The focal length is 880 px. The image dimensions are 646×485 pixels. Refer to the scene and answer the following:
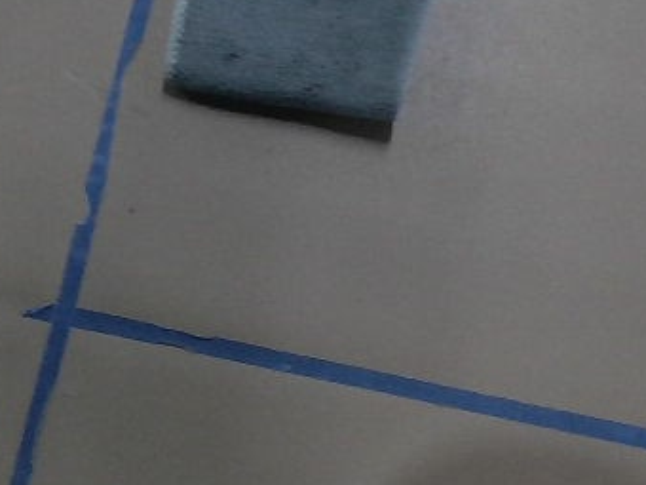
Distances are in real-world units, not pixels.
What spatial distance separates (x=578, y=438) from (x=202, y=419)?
185 millimetres

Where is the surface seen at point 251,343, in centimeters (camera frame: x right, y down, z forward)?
(-3.5, 5.0, 43.1)

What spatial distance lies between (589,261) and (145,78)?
0.791 feet

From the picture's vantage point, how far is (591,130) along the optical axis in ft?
1.477

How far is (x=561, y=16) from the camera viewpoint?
0.459 metres

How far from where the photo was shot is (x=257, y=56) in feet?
1.426

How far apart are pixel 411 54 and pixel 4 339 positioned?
9.57 inches

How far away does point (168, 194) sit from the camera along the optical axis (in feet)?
1.446

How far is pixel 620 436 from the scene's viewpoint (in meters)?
0.427

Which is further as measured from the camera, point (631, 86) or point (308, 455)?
point (631, 86)

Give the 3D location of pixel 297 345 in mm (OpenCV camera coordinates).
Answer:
(-13, 51, 431)

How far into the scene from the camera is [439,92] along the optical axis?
451mm

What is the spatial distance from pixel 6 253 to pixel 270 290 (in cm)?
13.2

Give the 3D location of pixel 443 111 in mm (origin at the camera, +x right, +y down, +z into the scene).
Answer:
(61, -66, 450)

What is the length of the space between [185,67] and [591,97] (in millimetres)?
204

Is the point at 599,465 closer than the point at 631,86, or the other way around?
the point at 599,465

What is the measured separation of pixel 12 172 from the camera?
0.441 meters

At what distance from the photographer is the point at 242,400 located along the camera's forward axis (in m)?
0.427

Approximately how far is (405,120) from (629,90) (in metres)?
0.115

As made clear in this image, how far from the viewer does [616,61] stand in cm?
45.6
